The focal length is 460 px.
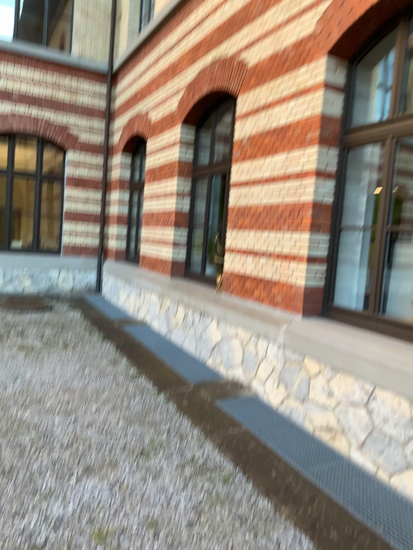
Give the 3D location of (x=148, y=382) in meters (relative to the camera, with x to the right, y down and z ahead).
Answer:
(-0.57, 1.14, 4.55)

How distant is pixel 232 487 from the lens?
2883mm

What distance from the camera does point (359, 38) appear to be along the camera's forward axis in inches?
156

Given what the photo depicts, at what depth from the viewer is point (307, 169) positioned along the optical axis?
4.26m

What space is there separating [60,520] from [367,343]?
2.34 meters

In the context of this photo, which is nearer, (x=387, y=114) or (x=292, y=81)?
(x=387, y=114)

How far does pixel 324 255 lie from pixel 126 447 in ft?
7.72

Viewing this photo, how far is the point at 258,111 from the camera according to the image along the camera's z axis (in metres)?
4.93

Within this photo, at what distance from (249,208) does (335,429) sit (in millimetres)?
2443

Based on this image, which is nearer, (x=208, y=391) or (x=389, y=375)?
(x=389, y=375)

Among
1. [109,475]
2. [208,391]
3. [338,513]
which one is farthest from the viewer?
[208,391]

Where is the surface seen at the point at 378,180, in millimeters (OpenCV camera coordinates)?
(1440, -738, 3789)

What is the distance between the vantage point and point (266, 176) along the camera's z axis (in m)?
4.76

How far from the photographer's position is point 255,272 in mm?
4875

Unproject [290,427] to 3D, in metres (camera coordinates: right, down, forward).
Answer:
(0.69, 1.30, 3.73)

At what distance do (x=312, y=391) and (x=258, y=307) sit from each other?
1149 mm

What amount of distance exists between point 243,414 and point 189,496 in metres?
1.22

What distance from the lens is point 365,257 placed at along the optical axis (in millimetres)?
3941

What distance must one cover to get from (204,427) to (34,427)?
1310mm

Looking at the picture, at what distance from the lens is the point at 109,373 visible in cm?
470

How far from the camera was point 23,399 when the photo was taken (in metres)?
3.94

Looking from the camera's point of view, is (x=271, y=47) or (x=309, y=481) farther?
(x=271, y=47)

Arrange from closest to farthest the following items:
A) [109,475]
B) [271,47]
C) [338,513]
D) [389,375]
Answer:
[338,513] → [109,475] → [389,375] → [271,47]
